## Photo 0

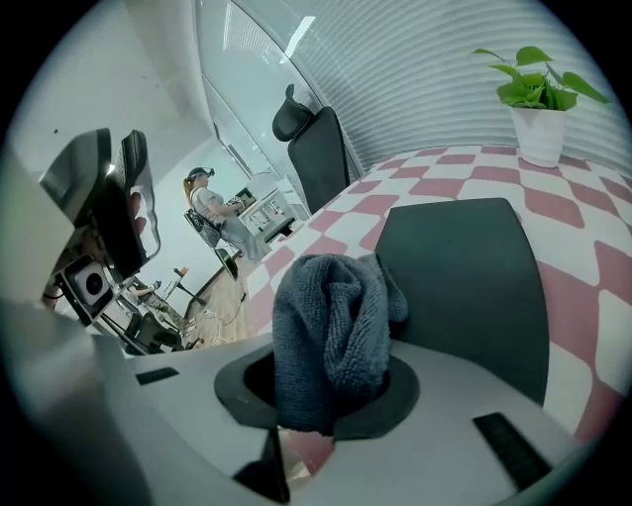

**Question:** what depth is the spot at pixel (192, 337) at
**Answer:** Approx. 197.2cm.

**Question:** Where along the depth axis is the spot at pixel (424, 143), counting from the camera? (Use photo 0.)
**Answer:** Approx. 34.9cm.

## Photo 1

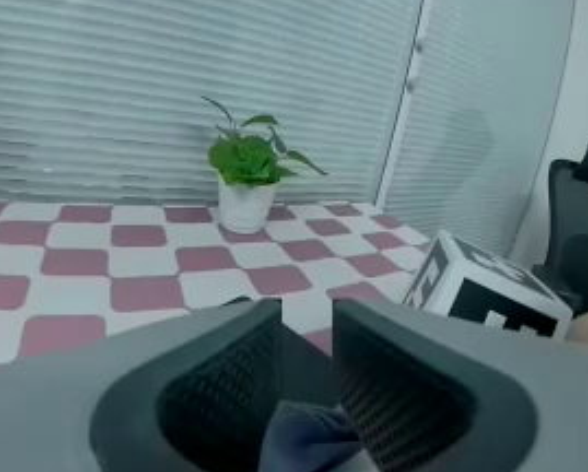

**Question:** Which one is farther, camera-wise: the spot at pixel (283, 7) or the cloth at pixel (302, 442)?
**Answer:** The spot at pixel (283, 7).

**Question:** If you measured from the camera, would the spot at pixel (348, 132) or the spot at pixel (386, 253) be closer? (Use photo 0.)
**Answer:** The spot at pixel (386, 253).

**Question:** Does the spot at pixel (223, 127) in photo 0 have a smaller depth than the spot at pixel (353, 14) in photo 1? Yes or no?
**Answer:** No.

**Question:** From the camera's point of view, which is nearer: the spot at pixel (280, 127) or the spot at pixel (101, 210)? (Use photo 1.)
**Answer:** The spot at pixel (101, 210).

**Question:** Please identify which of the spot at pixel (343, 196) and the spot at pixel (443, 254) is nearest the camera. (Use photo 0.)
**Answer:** The spot at pixel (443, 254).

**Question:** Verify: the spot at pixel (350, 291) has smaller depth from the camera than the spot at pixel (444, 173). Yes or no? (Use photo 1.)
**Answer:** Yes.

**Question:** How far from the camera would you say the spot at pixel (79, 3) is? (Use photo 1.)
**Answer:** Approx. 39.7cm.

